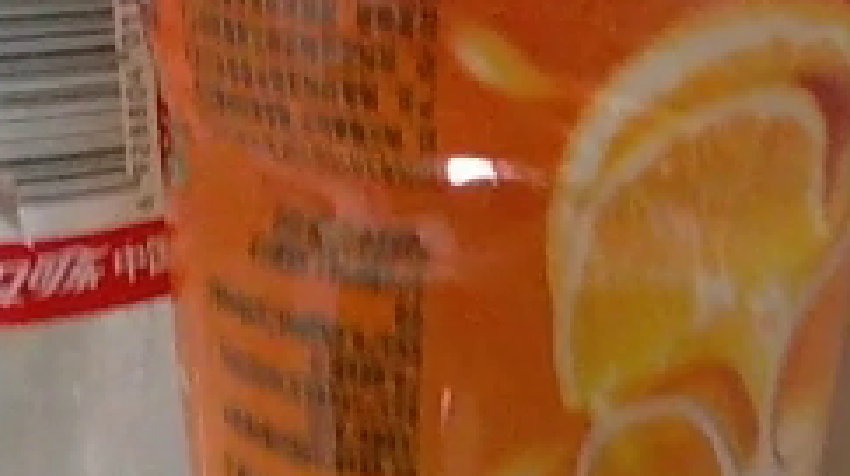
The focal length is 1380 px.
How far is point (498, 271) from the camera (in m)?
0.094
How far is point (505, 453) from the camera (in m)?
0.099
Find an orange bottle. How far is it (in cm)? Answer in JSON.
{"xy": [494, 355], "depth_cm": 9.6}
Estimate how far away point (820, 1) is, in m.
0.095
